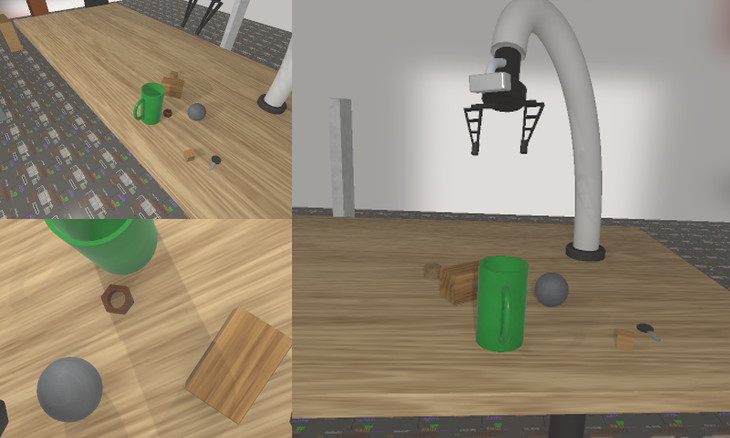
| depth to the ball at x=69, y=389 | 11.4 inches |
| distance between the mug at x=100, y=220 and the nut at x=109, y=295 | 2.8 inches |
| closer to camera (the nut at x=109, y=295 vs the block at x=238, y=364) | the block |
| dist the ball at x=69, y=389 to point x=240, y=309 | 5.9 inches |
